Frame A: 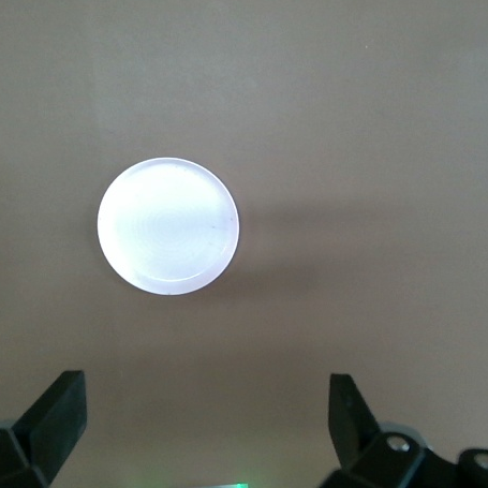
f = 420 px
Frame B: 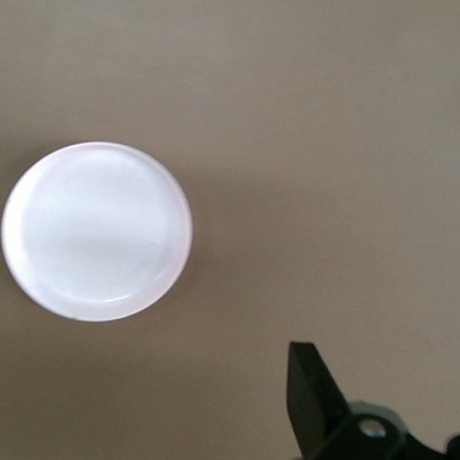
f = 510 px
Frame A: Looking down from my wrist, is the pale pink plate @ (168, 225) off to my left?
yes
